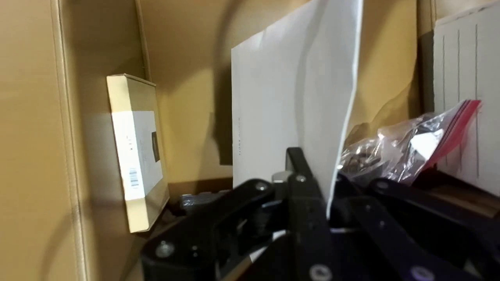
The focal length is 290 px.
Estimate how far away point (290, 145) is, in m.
0.172
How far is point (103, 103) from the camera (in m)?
0.372
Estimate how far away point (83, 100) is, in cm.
32.4
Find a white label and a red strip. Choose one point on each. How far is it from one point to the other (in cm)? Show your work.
White label: pixel (143, 152), depth ≈ 42.9 cm
Red strip: pixel (454, 132), depth ≈ 48.6 cm
Difference in the image plane ≈ 50.7 cm
Depth difference = 48.6 − 42.9 = 5.7 cm
Total distance = √(difference in the image plane² + depth difference²) = √(50.7² + 5.7²) = 51.0 cm
